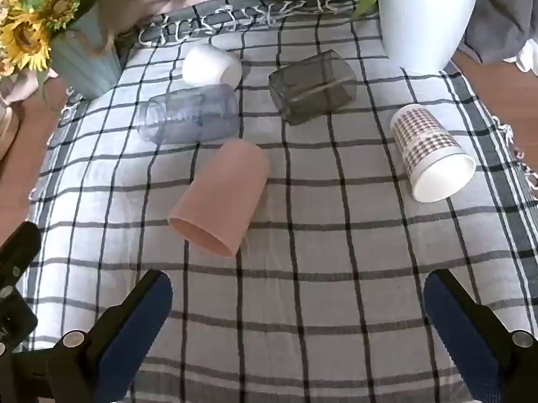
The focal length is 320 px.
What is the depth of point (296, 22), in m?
0.511
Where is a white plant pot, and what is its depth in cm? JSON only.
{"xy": [425, 19], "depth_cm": 34.2}
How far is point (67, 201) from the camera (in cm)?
37.6
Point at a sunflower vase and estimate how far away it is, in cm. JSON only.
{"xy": [84, 59], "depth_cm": 41.2}
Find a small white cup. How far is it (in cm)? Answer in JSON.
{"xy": [208, 66], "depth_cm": 39.7}
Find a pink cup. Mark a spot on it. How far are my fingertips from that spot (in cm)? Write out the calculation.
Where the fingertips would meet: pixel (300, 269), depth ≈ 12.9 cm
Pink cup: pixel (213, 213), depth ≈ 27.3 cm
Forward = object depth - fingertip depth = 27.3 - 12.9 = 14.4 cm
Right of the fingertips ≈ -7.5 cm
Down from the fingertips ≈ -0.9 cm
Straight-line distance = sqrt(forward^2 + right^2 + down^2) = sqrt(14.4^2 + (-7.5)^2 + (-0.9)^2) = 16.3 cm
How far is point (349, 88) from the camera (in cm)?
38.0
